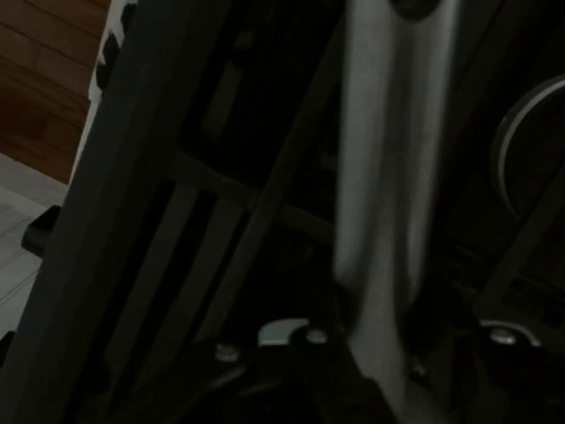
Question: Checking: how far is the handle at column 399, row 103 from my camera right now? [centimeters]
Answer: Looks like 13.7 cm.

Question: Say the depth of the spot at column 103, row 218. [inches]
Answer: 9.8 in.

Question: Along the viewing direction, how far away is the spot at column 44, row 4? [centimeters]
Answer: The depth is 113.6 cm.

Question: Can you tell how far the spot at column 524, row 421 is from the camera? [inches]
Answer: Looks like 3.7 in.

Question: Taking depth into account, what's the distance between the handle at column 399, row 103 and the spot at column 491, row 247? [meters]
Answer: My estimate is 0.192 m.

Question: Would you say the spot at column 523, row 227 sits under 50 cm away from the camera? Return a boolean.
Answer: True

